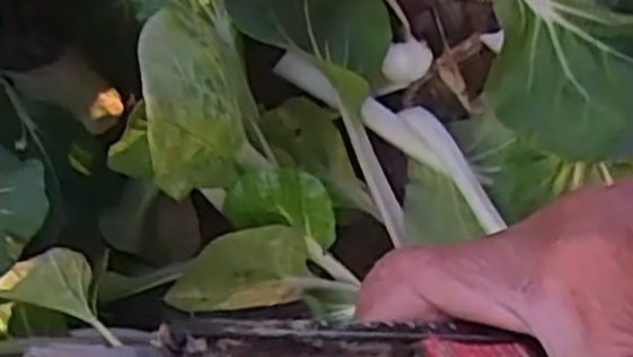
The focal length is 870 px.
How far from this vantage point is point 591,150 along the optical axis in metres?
0.43

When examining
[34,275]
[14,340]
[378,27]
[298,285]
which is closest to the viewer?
[34,275]

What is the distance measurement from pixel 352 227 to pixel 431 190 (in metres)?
0.05

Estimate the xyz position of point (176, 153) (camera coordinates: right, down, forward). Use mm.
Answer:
(-53, -10, 329)

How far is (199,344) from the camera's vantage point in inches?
6.65

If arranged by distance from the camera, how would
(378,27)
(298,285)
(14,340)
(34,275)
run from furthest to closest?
1. (378,27)
2. (298,285)
3. (14,340)
4. (34,275)

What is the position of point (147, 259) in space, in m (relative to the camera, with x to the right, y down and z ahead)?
(-0.092, 0.044, 0.469)

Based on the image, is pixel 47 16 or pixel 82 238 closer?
pixel 82 238

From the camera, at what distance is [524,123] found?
451 millimetres

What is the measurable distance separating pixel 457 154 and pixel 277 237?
119 millimetres

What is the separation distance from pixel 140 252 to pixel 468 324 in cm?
28.7

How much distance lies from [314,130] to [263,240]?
0.296ft

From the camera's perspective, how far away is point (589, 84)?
445 mm

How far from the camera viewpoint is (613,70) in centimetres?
44.5

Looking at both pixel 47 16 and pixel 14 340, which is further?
pixel 47 16

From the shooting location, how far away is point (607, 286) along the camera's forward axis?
0.20 metres

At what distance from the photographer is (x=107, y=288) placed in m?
0.44

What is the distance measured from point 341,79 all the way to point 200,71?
11.2 centimetres

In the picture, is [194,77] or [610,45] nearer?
[194,77]

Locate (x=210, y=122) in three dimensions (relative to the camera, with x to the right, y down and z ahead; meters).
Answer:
(-0.041, -0.021, 0.333)

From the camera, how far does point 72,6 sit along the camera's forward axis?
0.49m

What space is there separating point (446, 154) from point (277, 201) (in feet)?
0.39

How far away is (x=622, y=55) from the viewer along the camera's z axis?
1.471 feet
